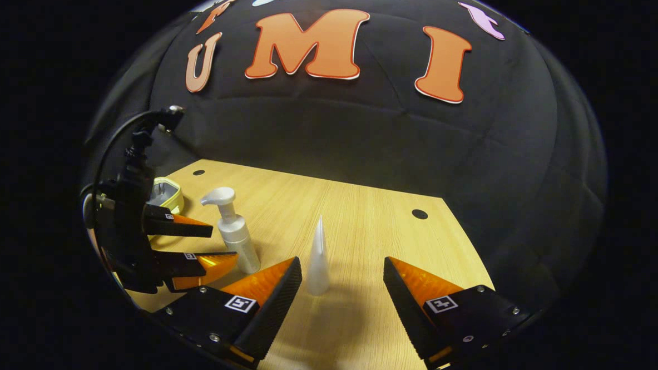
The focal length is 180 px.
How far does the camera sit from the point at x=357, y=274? Its depth is about 11.2 inches.
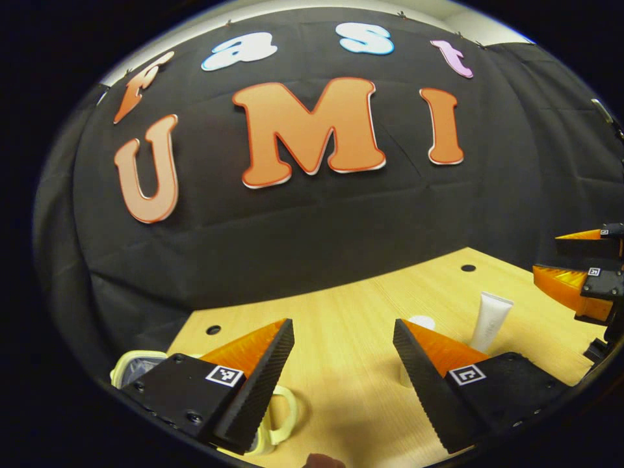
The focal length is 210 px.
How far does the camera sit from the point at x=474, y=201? Its depth is about 23.8 inches.
